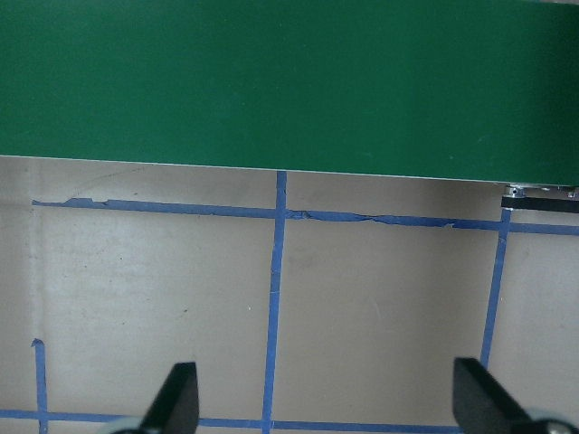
[request] Check if the spot at 347,63 is closer to camera than the spot at 71,371. Yes or no?
[reply] Yes.
[request] Depth reading at the spot at 78,406? [metres] A rough figure will do.
[reply] The image puts the spot at 78,406 at a depth of 0.46 m.
[request] Which one is more distant from the lens: the spot at 329,418 or the spot at 184,102?
[reply] In terms of distance to the camera, between the spot at 329,418 and the spot at 184,102 the larger belongs to the spot at 329,418.
[request] The spot at 198,278 closer than 0.7 m to the lens? Yes or no?
[reply] Yes.
[request] Give the depth of the spot at 166,170 relative to the camera. [metres] A rough figure will do.
[reply] Relative to the camera, the spot at 166,170 sits at a depth of 0.42 m.
[request] How much is the distance from the spot at 198,278 to the spot at 71,371? [metres] A rough figure will do.
[reply] Straight-line distance, the spot at 198,278 to the spot at 71,371: 0.17 m.
